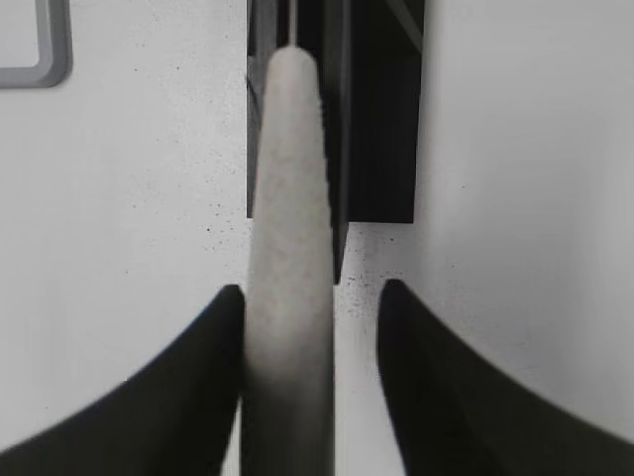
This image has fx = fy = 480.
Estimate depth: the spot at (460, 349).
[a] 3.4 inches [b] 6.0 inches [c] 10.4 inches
[a]
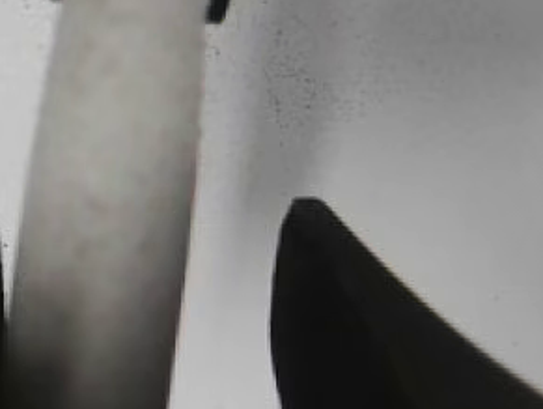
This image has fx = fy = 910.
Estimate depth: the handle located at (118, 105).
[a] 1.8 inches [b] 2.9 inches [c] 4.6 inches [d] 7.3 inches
[b]
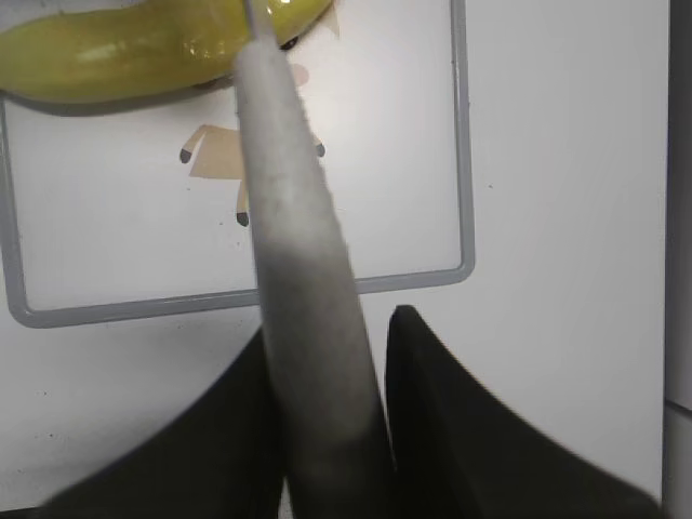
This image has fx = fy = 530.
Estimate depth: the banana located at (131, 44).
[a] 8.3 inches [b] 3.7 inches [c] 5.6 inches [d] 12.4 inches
[a]
